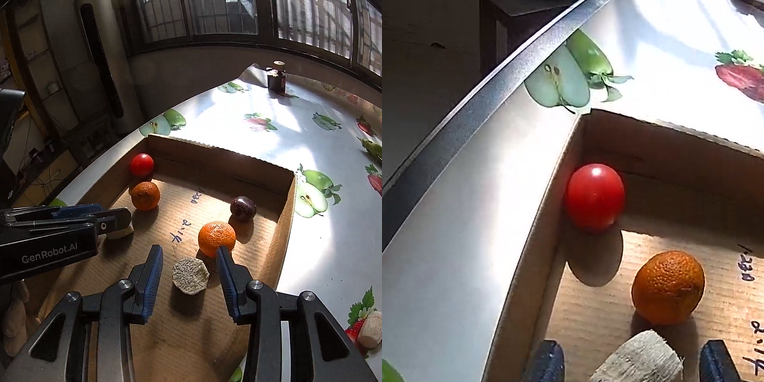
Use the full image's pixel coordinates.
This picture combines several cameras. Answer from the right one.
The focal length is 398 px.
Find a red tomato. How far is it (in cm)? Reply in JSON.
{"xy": [594, 196], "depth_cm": 18.2}
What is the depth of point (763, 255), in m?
0.214
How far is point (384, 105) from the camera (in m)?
1.241
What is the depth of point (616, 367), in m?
0.142
